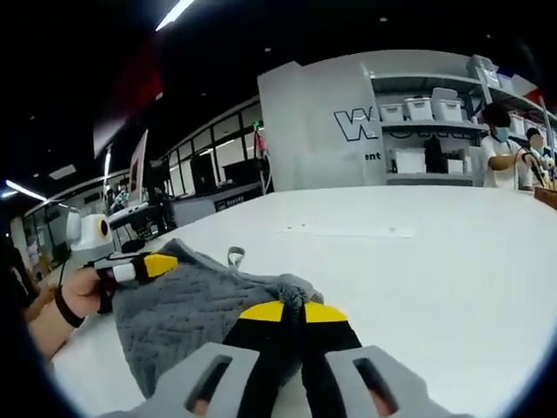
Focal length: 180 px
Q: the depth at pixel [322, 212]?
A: 20.7 in
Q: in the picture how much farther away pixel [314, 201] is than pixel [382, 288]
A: 19.9 in
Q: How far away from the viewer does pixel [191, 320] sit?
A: 4.9 in
